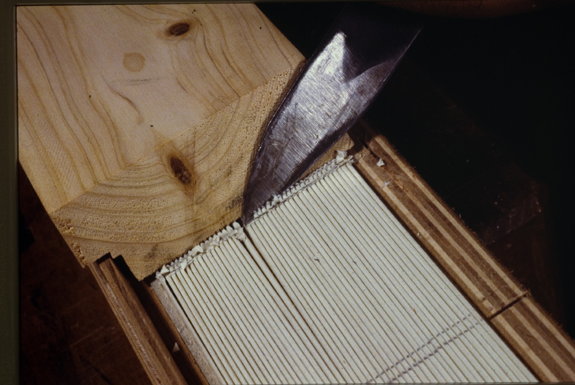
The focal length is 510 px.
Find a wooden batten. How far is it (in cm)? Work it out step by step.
Pixel: (145, 120)
Endpoints: (49, 211), (259, 11)
Size in the image = sqrt((259 - 49)**2 + (211 - 11)**2) = 290 px
Actual size ~ 6.2 cm
Depth = focal length * actual size / size in the image = 510 * 6.2 / 290 = 10.9 cm
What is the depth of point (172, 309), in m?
0.109
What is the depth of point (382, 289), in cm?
10.5
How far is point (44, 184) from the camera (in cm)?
10.4
